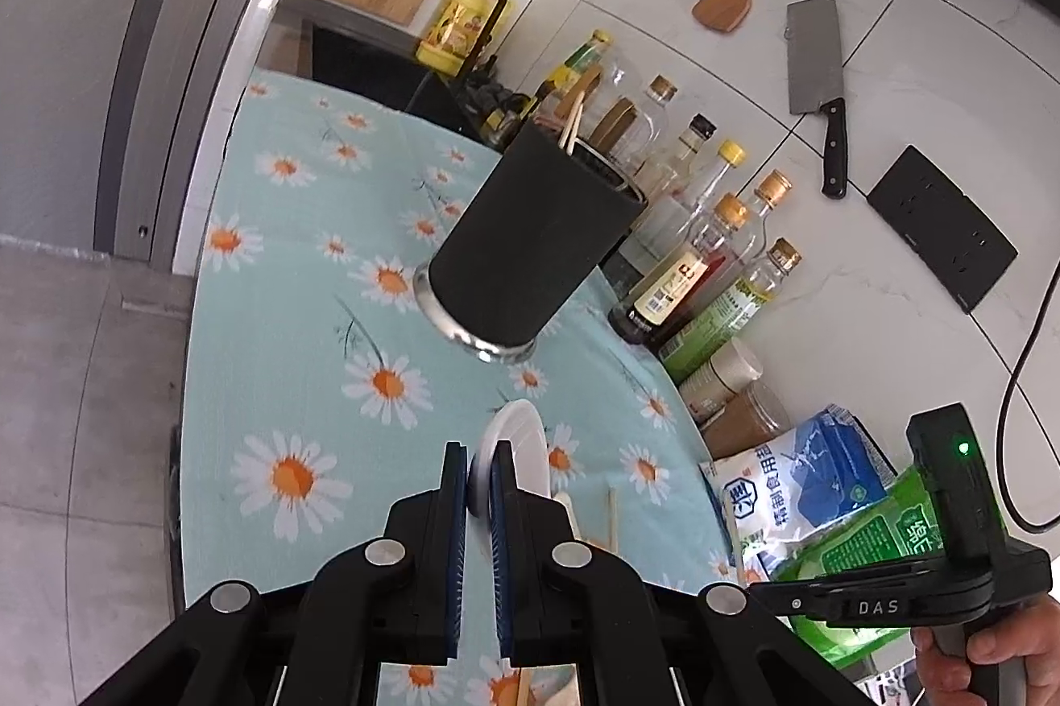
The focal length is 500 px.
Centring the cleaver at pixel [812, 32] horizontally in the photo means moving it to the left.
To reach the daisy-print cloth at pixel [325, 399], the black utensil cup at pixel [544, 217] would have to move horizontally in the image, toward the left.
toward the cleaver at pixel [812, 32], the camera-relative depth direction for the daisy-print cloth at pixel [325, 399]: farther
